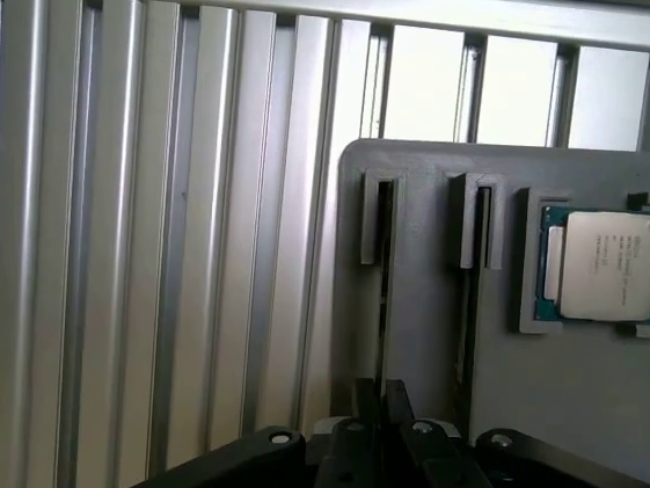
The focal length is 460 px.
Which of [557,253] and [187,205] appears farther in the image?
[187,205]

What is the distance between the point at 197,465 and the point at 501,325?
0.448 feet

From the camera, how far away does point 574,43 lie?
191mm

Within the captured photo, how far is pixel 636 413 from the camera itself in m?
0.18

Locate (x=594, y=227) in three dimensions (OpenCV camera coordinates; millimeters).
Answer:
(103, -6, 169)

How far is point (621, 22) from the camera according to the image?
0.624 ft

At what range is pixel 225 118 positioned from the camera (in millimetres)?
196

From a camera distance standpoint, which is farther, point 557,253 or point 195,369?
point 195,369

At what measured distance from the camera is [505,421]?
0.18m

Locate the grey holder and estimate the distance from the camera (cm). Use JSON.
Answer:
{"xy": [574, 397], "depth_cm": 18.4}

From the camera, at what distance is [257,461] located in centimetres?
9.2

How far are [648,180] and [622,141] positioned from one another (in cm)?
2.0

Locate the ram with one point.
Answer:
[384,327]

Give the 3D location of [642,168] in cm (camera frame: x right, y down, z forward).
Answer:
(13.1, -3.1, 18.3)

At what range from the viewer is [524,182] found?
0.18 meters

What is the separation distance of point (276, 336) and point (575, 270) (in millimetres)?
123

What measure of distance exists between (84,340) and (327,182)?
125 mm

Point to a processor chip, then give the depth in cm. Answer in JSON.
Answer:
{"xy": [605, 267], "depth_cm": 16.9}

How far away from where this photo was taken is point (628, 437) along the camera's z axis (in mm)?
184
